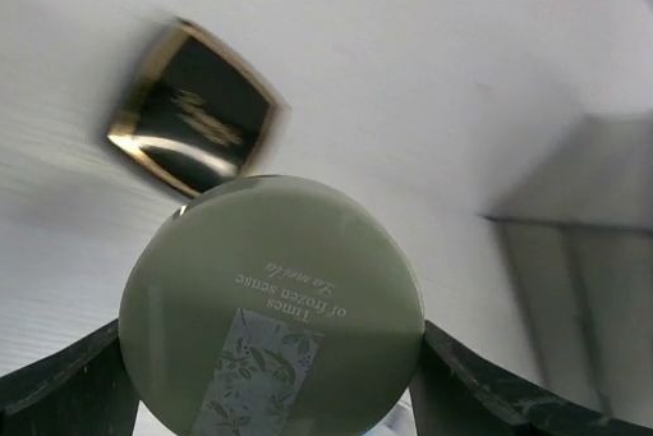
**Question:** If a grasp were aimed at the exact centre of this view, on which side of the black gold-rimmed compact near (193, 106) would the gripper close, right or left?
**Answer:** right

**Question:** Turned upside down by a half turn, would the image show the black gold-rimmed compact near (193, 106) in its left half?
**Answer:** no

